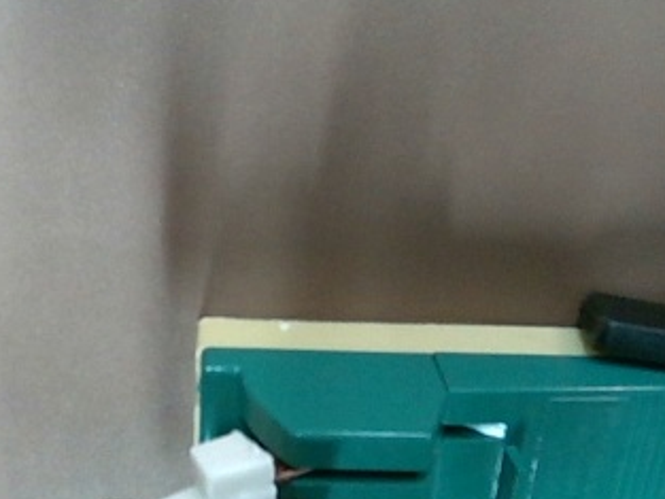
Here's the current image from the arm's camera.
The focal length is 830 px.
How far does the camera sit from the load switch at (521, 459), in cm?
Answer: roughly 17.9 centimeters
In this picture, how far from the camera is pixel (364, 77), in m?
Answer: roughly 0.180 meters
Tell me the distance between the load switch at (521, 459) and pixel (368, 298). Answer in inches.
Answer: roughly 1.9 inches
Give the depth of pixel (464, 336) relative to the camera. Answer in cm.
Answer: roughly 19.6 centimeters
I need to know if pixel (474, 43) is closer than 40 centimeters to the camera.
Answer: yes
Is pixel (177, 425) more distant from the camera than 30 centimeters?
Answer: no
